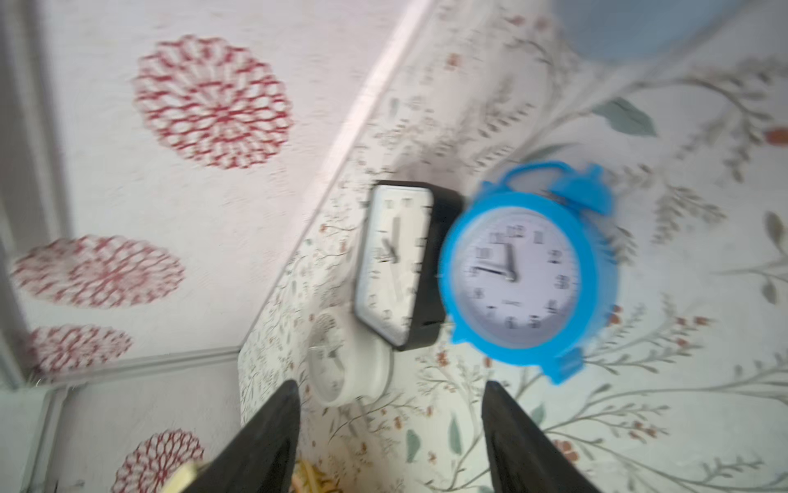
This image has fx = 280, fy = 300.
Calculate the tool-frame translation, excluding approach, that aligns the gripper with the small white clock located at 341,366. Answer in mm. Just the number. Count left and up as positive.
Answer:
[+58, -170]
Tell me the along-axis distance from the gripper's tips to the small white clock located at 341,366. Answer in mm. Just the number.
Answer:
158
